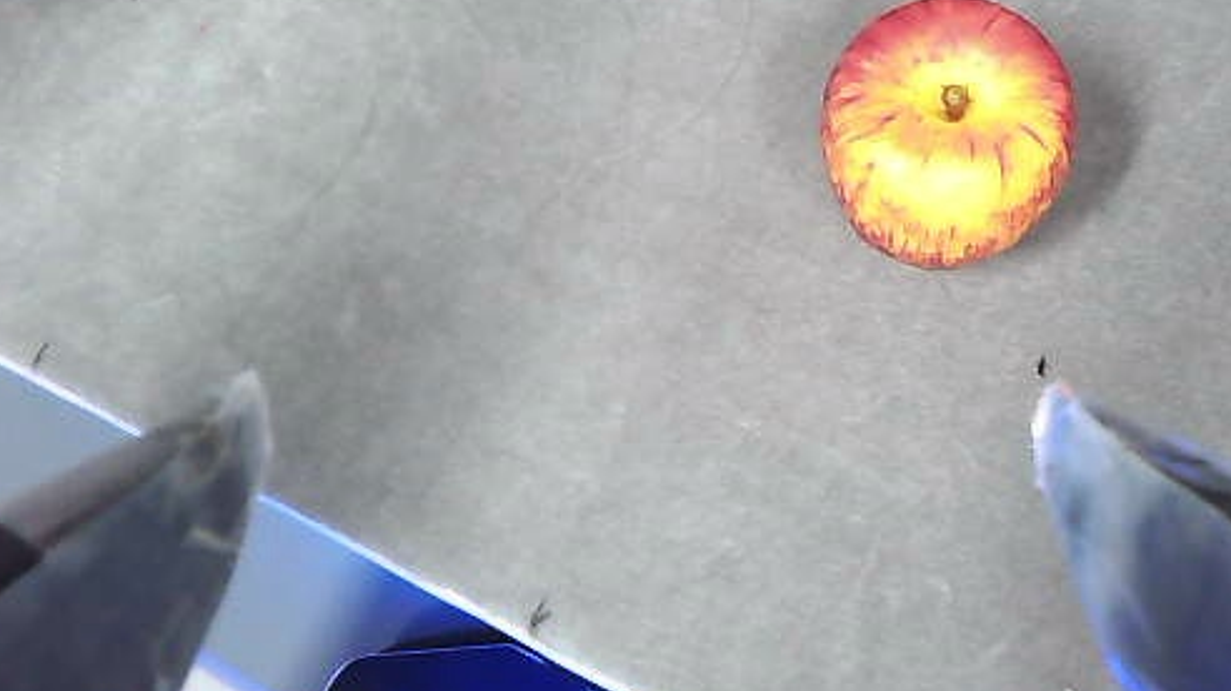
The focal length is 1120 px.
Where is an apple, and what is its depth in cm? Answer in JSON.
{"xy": [947, 126], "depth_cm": 29.8}
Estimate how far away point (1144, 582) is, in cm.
11.0
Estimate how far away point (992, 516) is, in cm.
31.4
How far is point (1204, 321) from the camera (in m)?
0.320
